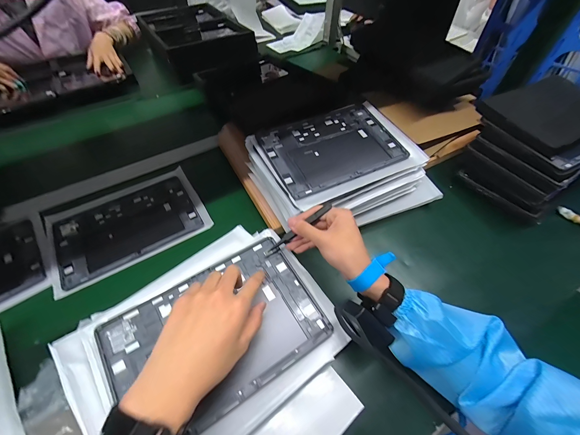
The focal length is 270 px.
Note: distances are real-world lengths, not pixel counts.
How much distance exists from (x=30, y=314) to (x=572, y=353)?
1119 mm

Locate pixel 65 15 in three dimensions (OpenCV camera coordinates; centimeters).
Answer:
(-77.2, -69.5, 91.9)

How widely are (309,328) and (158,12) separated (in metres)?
1.33

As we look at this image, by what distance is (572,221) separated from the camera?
54.7cm

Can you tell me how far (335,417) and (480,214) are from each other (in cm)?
48.5

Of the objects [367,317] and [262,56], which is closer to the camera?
[367,317]

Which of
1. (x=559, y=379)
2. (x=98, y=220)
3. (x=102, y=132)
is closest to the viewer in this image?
(x=559, y=379)

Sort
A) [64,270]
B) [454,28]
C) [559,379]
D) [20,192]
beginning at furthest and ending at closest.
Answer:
1. [454,28]
2. [20,192]
3. [64,270]
4. [559,379]

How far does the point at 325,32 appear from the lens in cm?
106.3

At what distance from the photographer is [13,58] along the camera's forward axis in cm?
87.7

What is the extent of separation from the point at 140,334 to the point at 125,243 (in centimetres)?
24.2

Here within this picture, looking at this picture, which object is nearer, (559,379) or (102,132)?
(559,379)

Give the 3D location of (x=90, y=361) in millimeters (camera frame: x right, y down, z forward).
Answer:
(-234, 169, 313)

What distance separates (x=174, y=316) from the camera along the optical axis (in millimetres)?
252

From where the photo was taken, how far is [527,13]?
616 millimetres

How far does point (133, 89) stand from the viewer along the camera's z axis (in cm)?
89.9

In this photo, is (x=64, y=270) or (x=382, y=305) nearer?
(x=382, y=305)

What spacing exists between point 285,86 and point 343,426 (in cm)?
96.8

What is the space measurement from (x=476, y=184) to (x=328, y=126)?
1.113 ft

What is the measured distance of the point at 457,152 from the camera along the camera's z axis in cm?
58.5

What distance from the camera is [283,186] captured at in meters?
0.45

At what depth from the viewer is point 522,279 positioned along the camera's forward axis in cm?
52.7

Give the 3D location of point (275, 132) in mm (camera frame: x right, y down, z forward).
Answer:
(-28, -166, 523)
